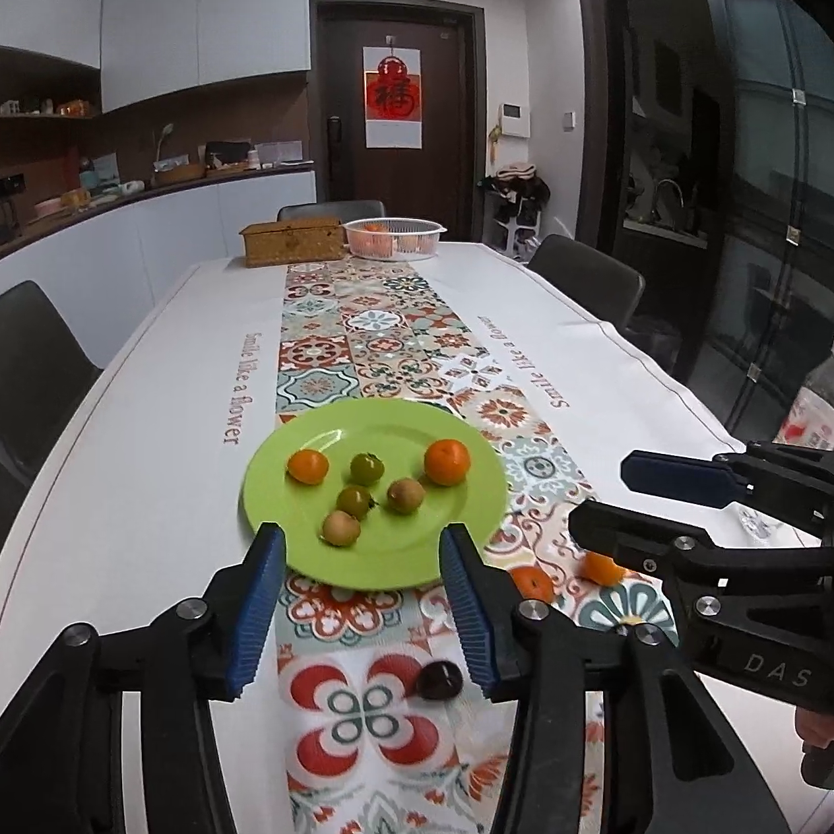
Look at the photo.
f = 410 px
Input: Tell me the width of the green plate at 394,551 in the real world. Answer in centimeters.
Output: 21.5 centimeters
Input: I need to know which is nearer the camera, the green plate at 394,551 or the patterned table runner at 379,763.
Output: the patterned table runner
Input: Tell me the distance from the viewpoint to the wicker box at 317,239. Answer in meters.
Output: 0.928 meters
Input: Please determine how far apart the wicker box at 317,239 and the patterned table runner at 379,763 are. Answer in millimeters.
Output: 1012 millimeters
